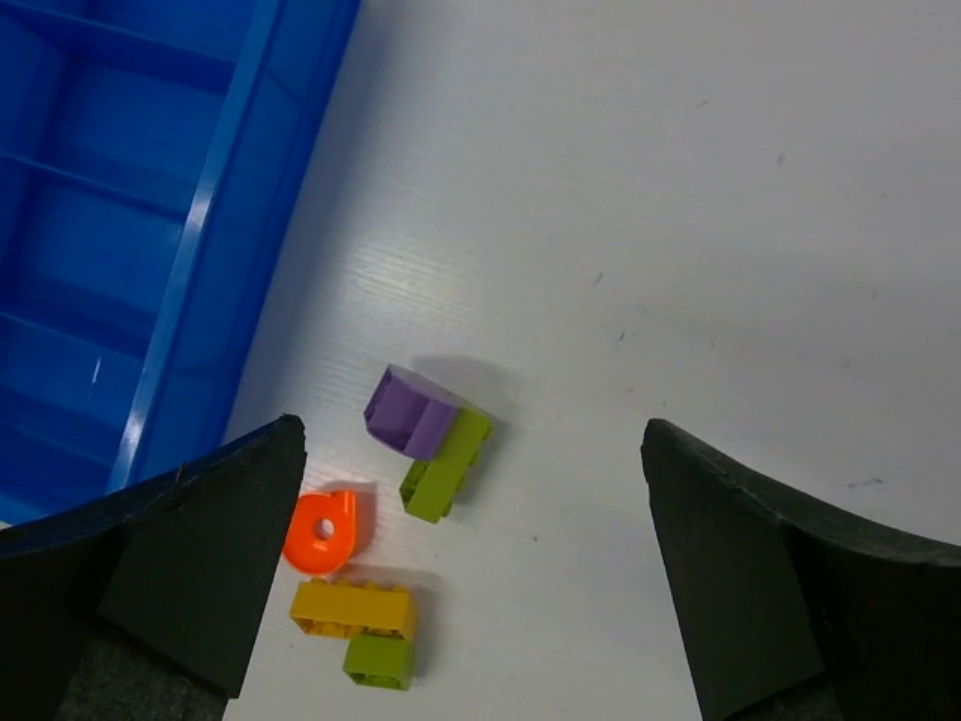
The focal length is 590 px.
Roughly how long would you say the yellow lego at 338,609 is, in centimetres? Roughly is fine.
Around 7 centimetres, longest side.

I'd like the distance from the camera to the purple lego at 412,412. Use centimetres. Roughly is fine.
Roughly 29 centimetres.

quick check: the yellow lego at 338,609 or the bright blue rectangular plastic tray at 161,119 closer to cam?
Going with the yellow lego.

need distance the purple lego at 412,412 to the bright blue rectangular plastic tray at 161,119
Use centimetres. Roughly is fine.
My estimate is 26 centimetres.

